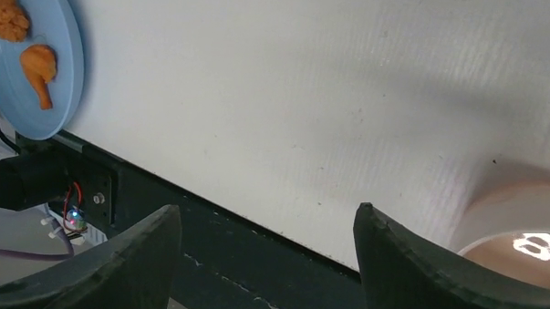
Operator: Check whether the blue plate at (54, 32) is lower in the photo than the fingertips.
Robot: No.
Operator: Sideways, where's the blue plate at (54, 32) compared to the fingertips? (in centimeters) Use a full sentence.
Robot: Taken left-right from the claw, the blue plate at (54, 32) is located 23.9 centimeters to the left.
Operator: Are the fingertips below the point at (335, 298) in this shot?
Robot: No.
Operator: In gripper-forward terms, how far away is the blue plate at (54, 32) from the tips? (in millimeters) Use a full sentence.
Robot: To be level with the blue plate at (54, 32), the gripper must still advance 306 millimeters.
